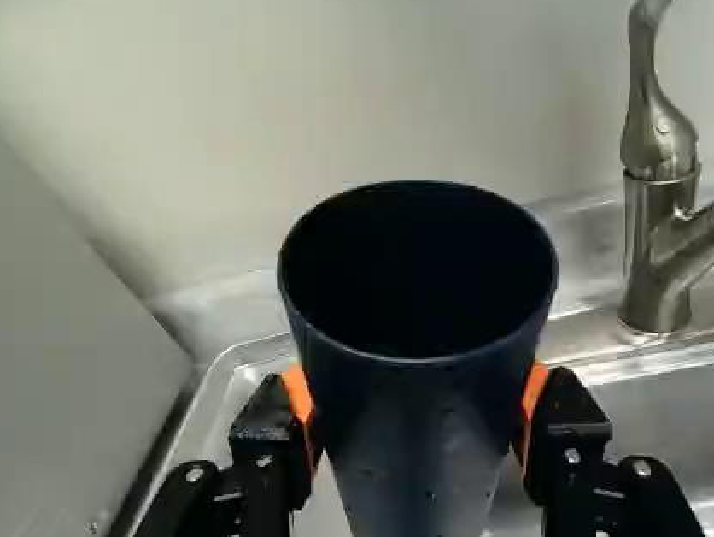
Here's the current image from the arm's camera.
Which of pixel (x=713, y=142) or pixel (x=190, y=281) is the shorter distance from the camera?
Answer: pixel (x=713, y=142)
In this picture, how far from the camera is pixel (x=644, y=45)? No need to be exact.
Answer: 22cm
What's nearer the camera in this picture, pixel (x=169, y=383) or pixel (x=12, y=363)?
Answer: pixel (x=12, y=363)
